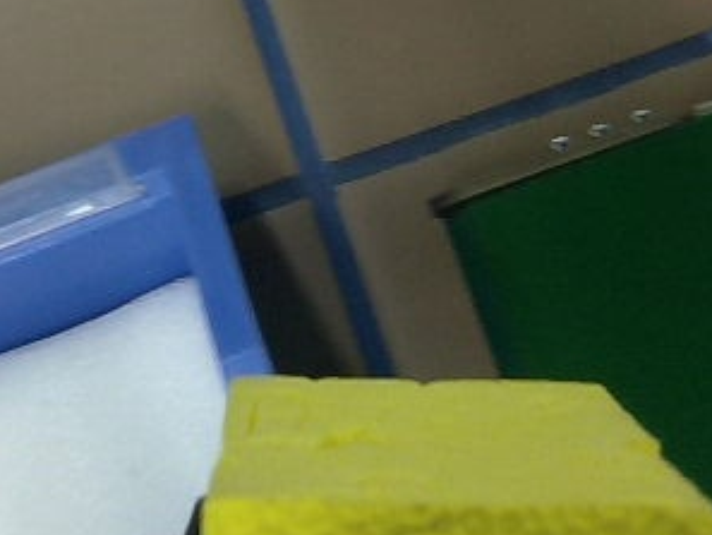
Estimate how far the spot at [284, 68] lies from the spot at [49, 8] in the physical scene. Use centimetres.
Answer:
about 9.1 cm
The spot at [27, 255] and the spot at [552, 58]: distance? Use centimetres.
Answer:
about 20.3 cm
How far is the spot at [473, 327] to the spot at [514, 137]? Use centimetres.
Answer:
about 7.2 cm
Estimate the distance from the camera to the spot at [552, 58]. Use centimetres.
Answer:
about 41.4 cm
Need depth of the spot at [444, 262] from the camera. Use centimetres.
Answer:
about 40.5 cm
